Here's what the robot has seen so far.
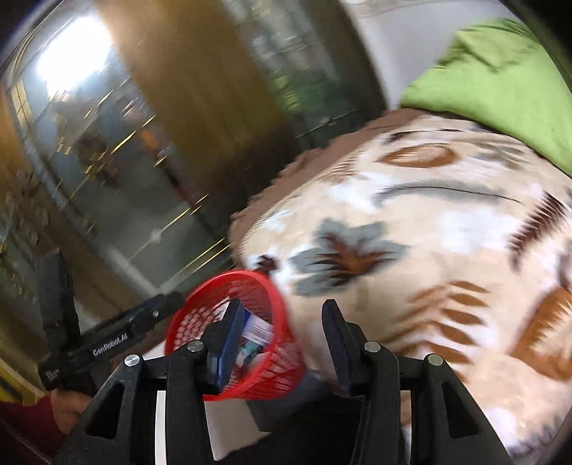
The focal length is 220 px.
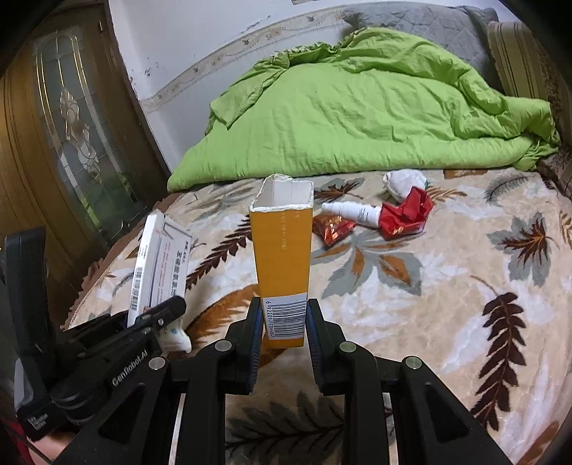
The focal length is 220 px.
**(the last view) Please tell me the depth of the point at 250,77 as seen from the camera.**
about 24 inches

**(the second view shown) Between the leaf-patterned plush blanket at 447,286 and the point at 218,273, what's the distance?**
about 11 inches

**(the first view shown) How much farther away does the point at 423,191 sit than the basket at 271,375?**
about 2 inches

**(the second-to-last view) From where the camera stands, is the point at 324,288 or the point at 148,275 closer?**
the point at 324,288

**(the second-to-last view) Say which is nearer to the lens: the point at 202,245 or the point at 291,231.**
the point at 291,231

